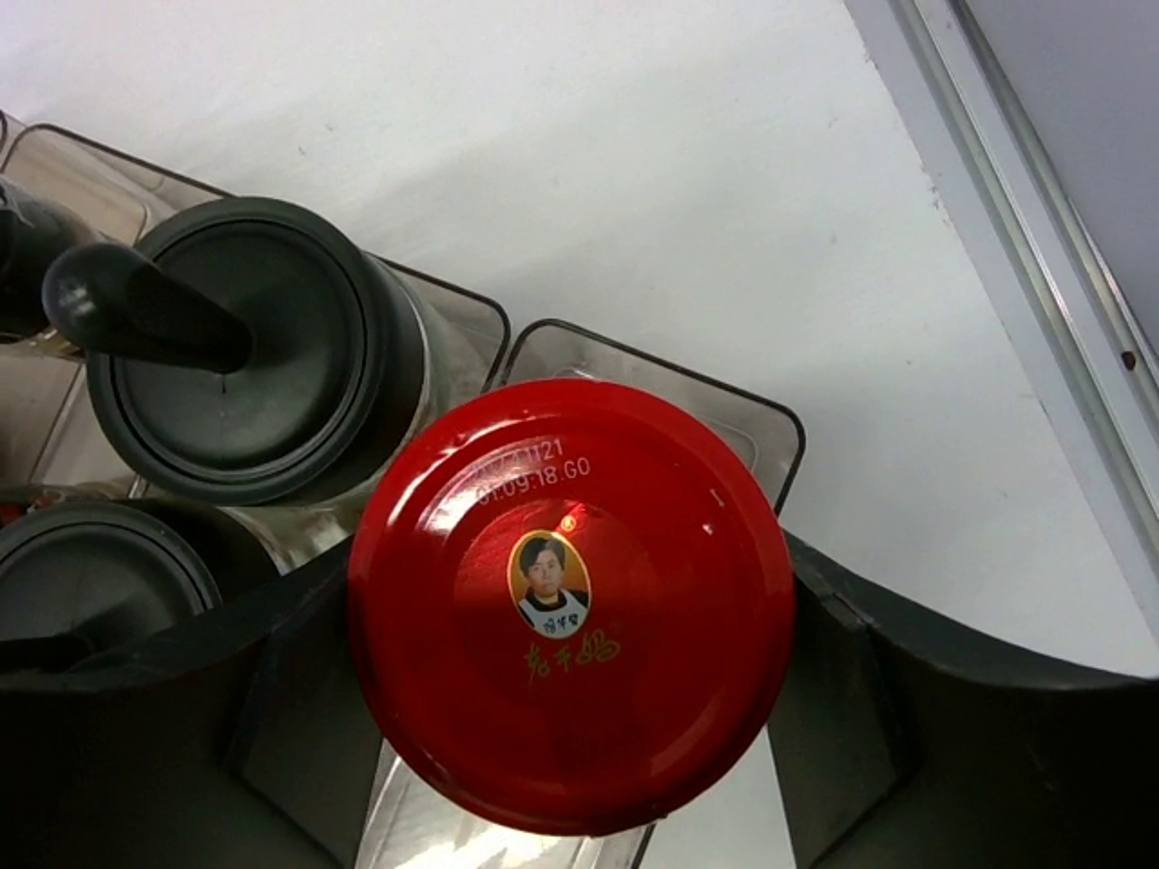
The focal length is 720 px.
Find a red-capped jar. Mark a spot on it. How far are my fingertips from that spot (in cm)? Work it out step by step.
Where the fingertips would meet: pixel (573, 531), depth ≈ 14.9 cm
Red-capped jar: pixel (573, 574), depth ≈ 10.1 cm
Forward = object depth - fingertip depth = 10.1 - 14.9 = -4.8 cm
Right of the fingertips ≈ 0.0 cm
Down from the fingertips ≈ -0.1 cm
Distance = sqrt(forward^2 + right^2 + down^2) = sqrt((-4.8)^2 + 0.0^2 + (-0.1)^2) = 4.8 cm
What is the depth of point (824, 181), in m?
0.241
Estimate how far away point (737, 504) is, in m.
0.100
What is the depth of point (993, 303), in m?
0.233
